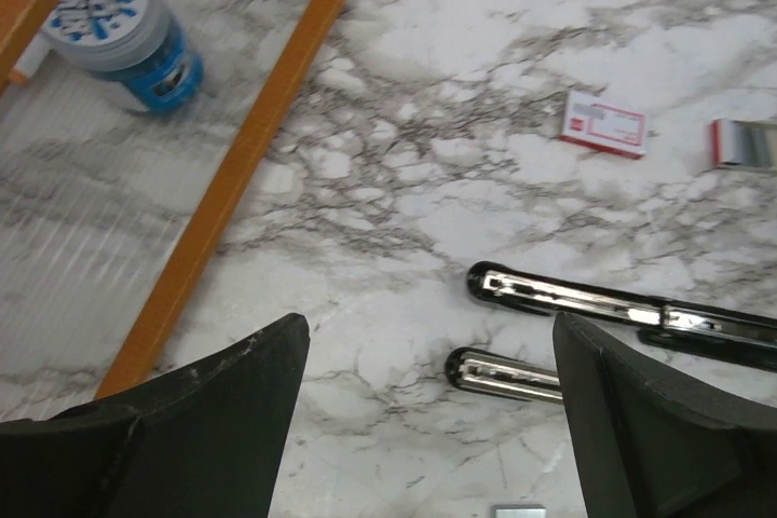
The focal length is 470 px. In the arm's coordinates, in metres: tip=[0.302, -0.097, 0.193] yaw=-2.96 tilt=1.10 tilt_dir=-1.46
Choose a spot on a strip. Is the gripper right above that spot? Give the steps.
Strip: at (153, 326)
Going straight down, the gripper lands at: (408, 348)
Gap right in the image ~ -0.156 m
Gap up in the image ~ 0.011 m
Image right, in the arm's axes = (cos(yaw), sin(yaw)) = (cos(-2.96), sin(-2.96)) = (-0.984, -0.181)
Image up, in the arm's axes = (-sin(yaw), cos(yaw)) = (0.181, -0.984)
Move = gap right * image right + gap up * image up = -0.156 * (-0.984, -0.181) + 0.011 * (0.181, -0.984) = (0.155, 0.017) m
Goal = tip + move = (0.302, -0.097) + (0.155, 0.017) = (0.457, -0.080) m
Distance to move = sqrt(0.155**2 + 0.017**2) = 0.156 m
Lined up (within 0.02 m)? 0.156 >= 0.02, so no
